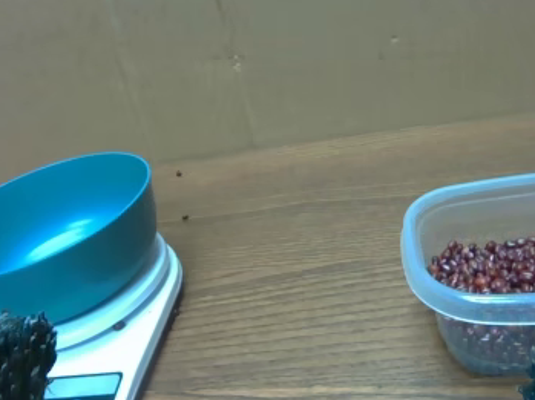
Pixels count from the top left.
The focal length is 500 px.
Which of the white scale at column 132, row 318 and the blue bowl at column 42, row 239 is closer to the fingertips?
white scale
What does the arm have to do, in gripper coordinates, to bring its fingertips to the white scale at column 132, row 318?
0.121 m left / 0.180 m down / 0.206 m forward
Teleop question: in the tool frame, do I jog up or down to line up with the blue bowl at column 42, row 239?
down
